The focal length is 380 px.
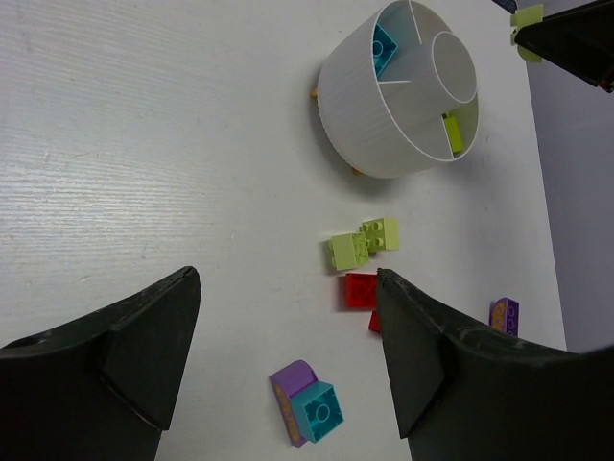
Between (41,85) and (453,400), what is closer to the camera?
(453,400)

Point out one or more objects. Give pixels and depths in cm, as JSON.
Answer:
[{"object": "cyan lego", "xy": [384, 48], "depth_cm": 34.1}]

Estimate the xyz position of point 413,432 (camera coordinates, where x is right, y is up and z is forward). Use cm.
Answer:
(3.0, -5.3, 9.9)

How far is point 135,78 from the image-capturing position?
0.282m

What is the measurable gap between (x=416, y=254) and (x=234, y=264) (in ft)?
0.744

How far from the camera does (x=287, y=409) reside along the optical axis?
30.3cm

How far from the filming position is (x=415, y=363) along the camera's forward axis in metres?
0.097

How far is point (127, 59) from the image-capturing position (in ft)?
0.920

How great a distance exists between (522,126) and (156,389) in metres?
0.703

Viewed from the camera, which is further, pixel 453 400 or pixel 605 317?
pixel 605 317

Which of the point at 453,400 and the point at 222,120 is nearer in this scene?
the point at 453,400

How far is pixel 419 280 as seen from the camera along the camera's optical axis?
431 mm

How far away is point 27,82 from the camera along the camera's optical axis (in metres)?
0.243

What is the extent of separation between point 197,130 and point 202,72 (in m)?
0.052

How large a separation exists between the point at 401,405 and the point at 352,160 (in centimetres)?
27.0

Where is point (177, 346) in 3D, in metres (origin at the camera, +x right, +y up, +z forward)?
(-0.040, -0.037, 0.123)

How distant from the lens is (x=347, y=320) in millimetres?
366

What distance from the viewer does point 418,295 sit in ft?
0.361
